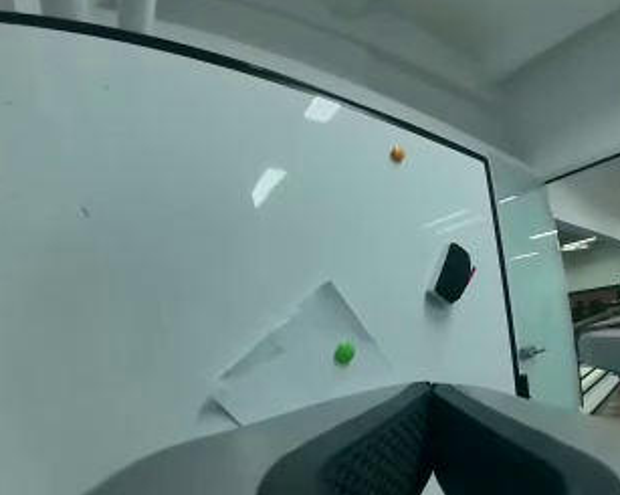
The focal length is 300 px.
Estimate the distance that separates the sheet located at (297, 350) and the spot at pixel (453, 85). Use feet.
8.4
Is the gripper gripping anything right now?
No, it doesn't appear to be.
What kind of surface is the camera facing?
A whiteboard with a dark frame.
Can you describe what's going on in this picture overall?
A gripper is in front of a whiteboard in what looks like an indoor room. On the board are a piece of white paper with a round green magnet on it, an orange magnet, and a black and white eraser-like object with a bit of red at its side. To the right there is a glass door with a metal handle, and ceiling lights are visible beyond it.
